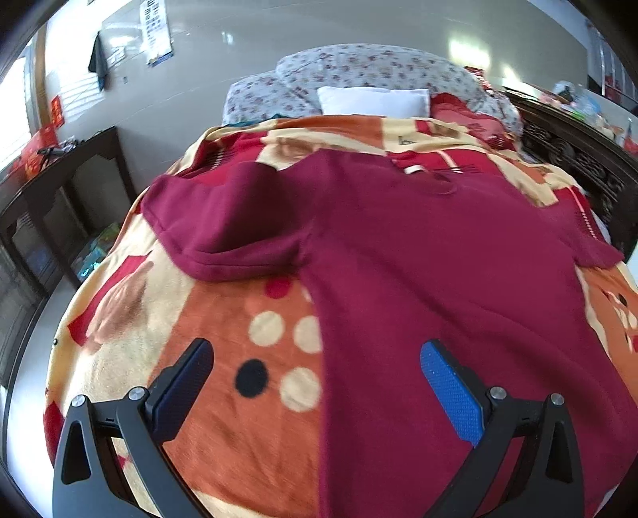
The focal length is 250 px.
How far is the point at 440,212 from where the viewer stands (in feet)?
0.891

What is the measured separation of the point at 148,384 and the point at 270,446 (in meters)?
0.117

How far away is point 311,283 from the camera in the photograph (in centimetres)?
23.5

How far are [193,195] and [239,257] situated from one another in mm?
185

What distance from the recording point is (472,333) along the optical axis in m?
0.176

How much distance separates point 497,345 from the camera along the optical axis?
164 millimetres

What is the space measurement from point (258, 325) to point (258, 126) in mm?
518

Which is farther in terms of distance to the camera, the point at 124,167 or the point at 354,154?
the point at 124,167

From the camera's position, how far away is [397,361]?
17.2 cm

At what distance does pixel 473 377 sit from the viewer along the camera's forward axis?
0.071 metres

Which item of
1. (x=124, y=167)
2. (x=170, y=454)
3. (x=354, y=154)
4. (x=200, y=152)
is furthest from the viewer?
(x=124, y=167)

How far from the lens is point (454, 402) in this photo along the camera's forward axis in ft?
0.233

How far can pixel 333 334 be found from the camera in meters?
0.198

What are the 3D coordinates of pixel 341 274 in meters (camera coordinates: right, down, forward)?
(0.022, 0.005, 0.226)

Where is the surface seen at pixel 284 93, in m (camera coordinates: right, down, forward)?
(-0.129, -0.671, 0.759)

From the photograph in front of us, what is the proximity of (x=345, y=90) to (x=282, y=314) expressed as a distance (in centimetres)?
85.4

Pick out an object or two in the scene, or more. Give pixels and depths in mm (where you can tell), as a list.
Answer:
- floral quilt (359, 68): 691 mm
- dark wooden cabinet (60, 191)
- white pillow (375, 100): 683 mm
- carved dark headboard (578, 159)
- maroon T-shirt (419, 259): 239 mm

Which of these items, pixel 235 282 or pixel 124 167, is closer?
pixel 235 282
